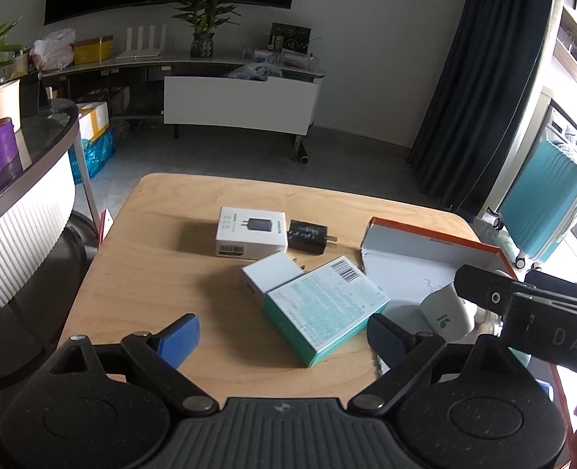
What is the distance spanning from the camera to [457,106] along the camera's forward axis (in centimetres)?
107.0

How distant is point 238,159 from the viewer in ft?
3.923

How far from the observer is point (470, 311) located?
0.743 feet

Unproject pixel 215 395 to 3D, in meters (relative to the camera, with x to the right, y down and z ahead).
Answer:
(-0.053, 0.117, 0.181)

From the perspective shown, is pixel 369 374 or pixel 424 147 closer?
pixel 369 374

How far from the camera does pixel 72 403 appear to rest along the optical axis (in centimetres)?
4.5

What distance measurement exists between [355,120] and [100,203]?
51.32 inches

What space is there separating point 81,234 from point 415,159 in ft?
5.117

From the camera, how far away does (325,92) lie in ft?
4.458

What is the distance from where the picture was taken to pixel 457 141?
109.1 centimetres

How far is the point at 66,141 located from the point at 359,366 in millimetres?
516

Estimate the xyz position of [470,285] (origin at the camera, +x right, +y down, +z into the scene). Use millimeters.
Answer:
(90, 24, 120)

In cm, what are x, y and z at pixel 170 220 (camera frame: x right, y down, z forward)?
(-13.6, -1.7, 31.4)

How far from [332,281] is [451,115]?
4.198 ft

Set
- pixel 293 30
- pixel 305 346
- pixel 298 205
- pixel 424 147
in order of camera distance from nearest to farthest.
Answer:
pixel 305 346 < pixel 298 205 < pixel 293 30 < pixel 424 147

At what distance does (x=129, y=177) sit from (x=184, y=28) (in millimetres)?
758

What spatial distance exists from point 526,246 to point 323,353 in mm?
1327

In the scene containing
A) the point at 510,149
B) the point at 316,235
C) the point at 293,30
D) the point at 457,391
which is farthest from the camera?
the point at 293,30

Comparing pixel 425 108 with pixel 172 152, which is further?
pixel 425 108

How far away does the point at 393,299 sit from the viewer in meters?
0.282

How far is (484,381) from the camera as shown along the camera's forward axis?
2.27 inches

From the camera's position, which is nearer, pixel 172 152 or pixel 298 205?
pixel 298 205

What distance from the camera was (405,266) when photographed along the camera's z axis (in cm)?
32.2
